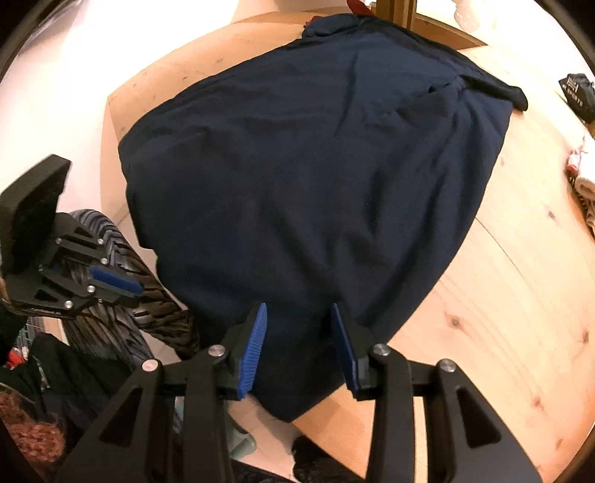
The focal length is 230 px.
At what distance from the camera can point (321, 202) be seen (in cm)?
15.3

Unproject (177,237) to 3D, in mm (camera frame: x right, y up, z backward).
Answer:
(-85, 7, -146)

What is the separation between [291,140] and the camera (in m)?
0.17

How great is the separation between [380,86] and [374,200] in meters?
0.16

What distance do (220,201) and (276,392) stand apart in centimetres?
13.2

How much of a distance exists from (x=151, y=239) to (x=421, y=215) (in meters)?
0.20

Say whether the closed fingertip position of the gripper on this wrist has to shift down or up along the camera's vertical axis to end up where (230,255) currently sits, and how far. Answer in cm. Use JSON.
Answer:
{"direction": "up", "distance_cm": 3.1}

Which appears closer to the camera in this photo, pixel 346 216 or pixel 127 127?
pixel 346 216

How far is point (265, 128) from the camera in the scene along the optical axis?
17.2 cm

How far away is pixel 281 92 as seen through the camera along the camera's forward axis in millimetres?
193

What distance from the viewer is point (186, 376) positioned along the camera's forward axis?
64 millimetres

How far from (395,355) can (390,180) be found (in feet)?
0.42

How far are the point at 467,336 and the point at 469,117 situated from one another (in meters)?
0.24

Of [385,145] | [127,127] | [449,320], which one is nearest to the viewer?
[449,320]

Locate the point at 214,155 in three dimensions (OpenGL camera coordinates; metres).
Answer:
(-0.068, 0.074, -0.166)

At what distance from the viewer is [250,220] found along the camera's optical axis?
14.8cm

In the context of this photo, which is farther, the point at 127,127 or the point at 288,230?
the point at 127,127

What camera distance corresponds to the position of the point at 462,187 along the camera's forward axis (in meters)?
0.15

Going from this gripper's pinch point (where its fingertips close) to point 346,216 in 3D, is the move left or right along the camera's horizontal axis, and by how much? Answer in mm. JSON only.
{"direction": "right", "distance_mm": 31}

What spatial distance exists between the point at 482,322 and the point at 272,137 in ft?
0.71

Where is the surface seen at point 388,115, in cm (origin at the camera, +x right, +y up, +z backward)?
(8.8, 12.8, -18.4)

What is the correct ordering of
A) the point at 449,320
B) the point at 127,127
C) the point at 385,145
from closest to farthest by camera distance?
the point at 449,320 < the point at 385,145 < the point at 127,127

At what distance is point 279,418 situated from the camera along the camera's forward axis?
0.356 ft

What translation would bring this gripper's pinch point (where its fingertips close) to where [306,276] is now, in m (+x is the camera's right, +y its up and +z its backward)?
(0.004, 0.019, -0.007)

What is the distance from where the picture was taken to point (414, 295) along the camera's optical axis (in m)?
0.13

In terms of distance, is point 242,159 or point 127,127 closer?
point 242,159

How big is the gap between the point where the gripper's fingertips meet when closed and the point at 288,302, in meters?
0.008
